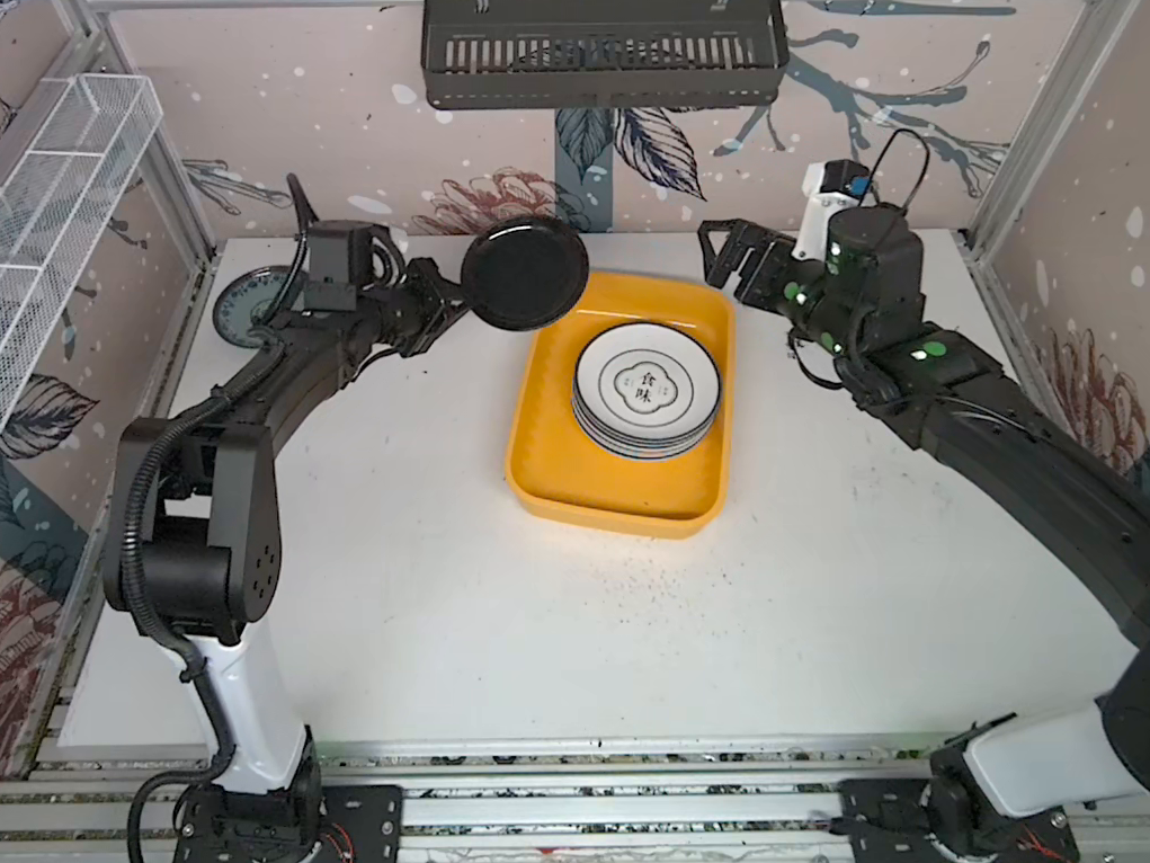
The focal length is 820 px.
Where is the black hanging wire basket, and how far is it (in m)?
(722, 44), 0.953 m
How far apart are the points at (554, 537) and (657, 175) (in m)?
0.551
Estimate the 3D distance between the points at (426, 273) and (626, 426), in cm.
30.5
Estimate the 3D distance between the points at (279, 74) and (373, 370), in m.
0.479
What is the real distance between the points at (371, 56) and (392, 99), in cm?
7.9
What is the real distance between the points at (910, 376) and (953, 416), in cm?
4.1
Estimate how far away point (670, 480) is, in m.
0.959
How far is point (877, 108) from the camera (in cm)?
110.9
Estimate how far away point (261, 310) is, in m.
1.146
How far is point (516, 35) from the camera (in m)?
0.961
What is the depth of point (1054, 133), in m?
1.092
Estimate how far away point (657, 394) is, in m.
1.004
